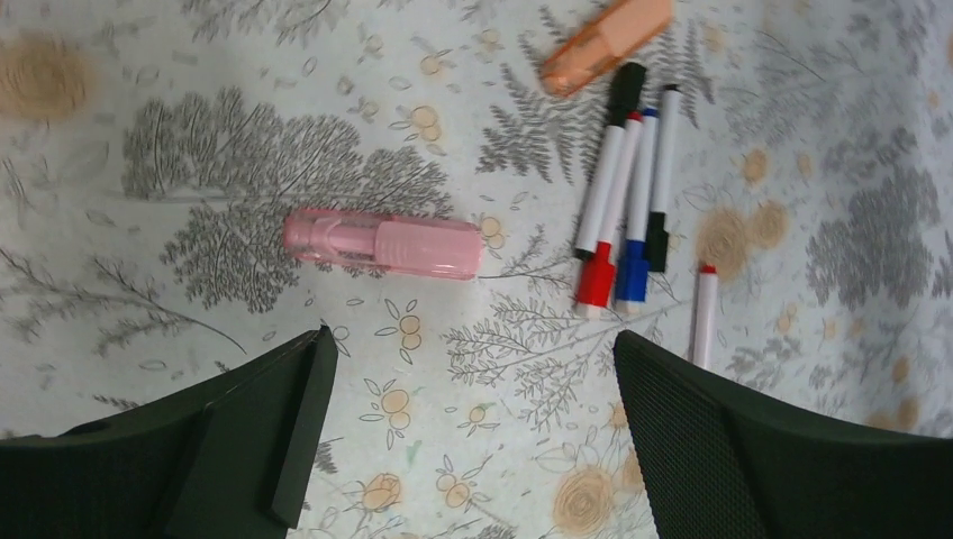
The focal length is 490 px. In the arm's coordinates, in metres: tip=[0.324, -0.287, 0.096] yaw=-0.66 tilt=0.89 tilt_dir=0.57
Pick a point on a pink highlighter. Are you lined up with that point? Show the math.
Pink highlighter: pixel (432, 247)
Spot straight below the gripper: (406, 306)
Offset right in the picture ≈ 0.008 m
Offset up in the picture ≈ 0.028 m
Picture right, in the arm's axes = (cos(yaw), sin(yaw)) = (cos(-0.66), sin(-0.66)) = (0.790, -0.613)
Picture up, in the arm's axes = (-sin(yaw), cos(yaw)) = (0.613, 0.790)
Move = offset right × picture right + offset up × picture up = 0.008 × (0.790, -0.613) + 0.028 × (0.613, 0.790) = (0.023, 0.017) m
New position = tip + move = (0.324, -0.287) + (0.023, 0.017) = (0.347, -0.270) m
Length of the move = √(0.023² + 0.017²) = 0.029 m
Lined up (within 0.02 m)? 0.029 ≥ 0.02, so no
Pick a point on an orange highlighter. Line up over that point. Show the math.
Orange highlighter: pixel (626, 36)
Spot straight below the gripper: (406, 306)
Offset right in the picture ≈ 0.109 m
Offset up in the picture ≈ 0.135 m
Picture right, in the arm's axes = (cos(yaw), sin(yaw)) = (cos(-0.66), sin(-0.66)) = (0.790, -0.613)
Picture up, in the arm's axes = (-sin(yaw), cos(yaw)) = (0.613, 0.790)
Move = offset right × picture right + offset up × picture up = 0.109 × (0.790, -0.613) + 0.135 × (0.613, 0.790) = (0.169, 0.040) m
New position = tip + move = (0.324, -0.287) + (0.169, 0.040) = (0.493, -0.247) m
Length of the move = √(0.169² + 0.040²) = 0.174 m
Already lined up (within 0.02 m)? 0.174 ≥ 0.02, so no
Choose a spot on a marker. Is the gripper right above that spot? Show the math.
Marker: pixel (656, 236)
Spot straight below the gripper: (406, 306)
Offset right in the picture ≈ 0.133 m
Offset up in the picture ≈ 0.034 m
Picture right, in the arm's axes = (cos(yaw), sin(yaw)) = (cos(-0.66), sin(-0.66)) = (0.790, -0.613)
Picture up, in the arm's axes = (-sin(yaw), cos(yaw)) = (0.613, 0.790)
Move = offset right × picture right + offset up × picture up = 0.133 × (0.790, -0.613) + 0.034 × (0.613, 0.790) = (0.126, -0.055) m
New position = tip + move = (0.324, -0.287) + (0.126, -0.055) = (0.450, -0.342) m
Length of the move = √(0.126² + (-0.055)²) = 0.137 m
Lined up (within 0.02 m)? 0.137 ≥ 0.02, so no
